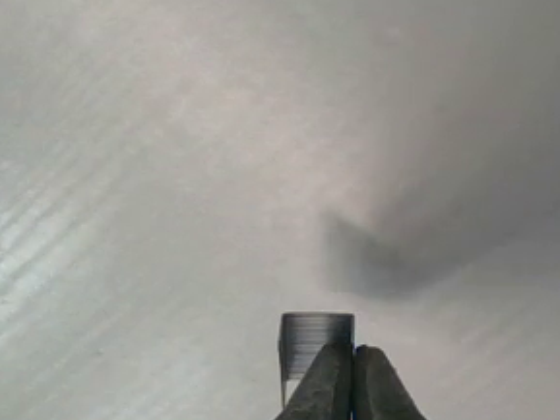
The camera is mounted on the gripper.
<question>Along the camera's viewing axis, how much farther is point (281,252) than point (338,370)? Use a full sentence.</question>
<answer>Point (281,252) is more remote from the camera than point (338,370) by 33 millimeters.</answer>
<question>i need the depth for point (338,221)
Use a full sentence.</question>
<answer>Measured from the camera, point (338,221) is 150 millimeters away.</answer>
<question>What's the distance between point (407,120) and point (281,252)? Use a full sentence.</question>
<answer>The 3D distance between point (407,120) and point (281,252) comes to 37 millimeters.</answer>
